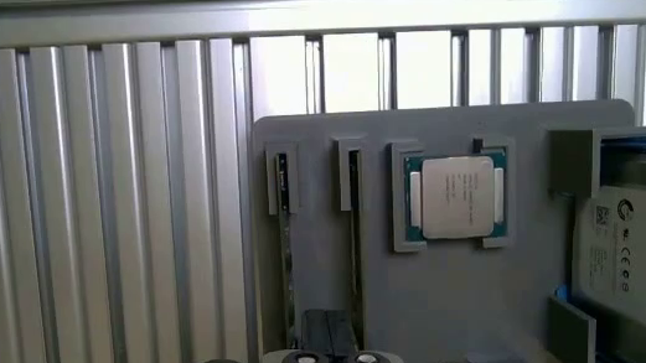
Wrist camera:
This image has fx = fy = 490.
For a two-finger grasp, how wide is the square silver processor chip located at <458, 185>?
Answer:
3.7cm.
